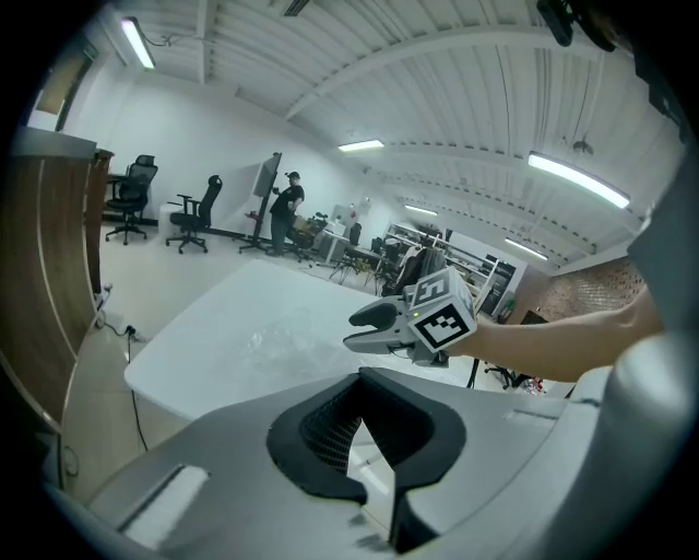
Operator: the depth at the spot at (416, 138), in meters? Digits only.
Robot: 2.067
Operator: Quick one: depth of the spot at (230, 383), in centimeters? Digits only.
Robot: 18.7
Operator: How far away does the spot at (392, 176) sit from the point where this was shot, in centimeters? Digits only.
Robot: 396.3
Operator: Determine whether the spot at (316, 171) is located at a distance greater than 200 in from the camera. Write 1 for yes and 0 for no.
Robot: 0
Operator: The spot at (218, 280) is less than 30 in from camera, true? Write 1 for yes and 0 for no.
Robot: 0
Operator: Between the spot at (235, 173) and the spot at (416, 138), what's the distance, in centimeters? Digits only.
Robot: 323.0
